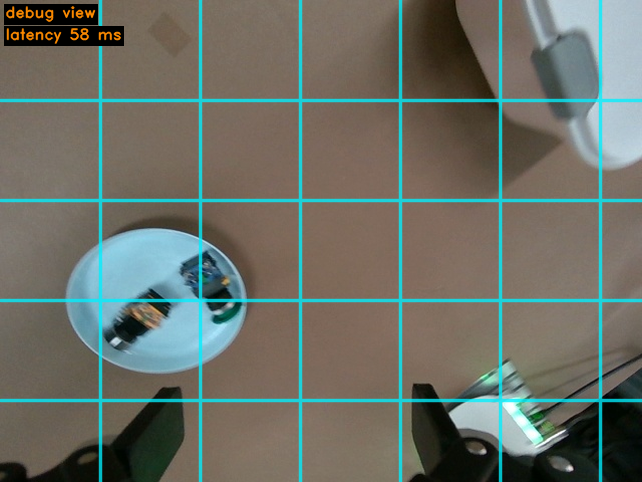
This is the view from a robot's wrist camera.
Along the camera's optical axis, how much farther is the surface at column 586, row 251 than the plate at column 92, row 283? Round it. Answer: 6 in
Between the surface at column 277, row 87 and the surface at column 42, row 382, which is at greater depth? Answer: the surface at column 42, row 382
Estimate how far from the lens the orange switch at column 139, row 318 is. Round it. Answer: 17 in
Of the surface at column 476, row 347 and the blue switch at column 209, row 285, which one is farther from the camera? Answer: the surface at column 476, row 347
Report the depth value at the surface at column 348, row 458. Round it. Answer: 25 in
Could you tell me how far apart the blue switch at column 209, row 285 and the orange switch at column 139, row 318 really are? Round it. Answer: 3 in
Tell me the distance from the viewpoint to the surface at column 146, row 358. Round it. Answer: 18 in
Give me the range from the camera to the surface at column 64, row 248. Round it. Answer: 16 in
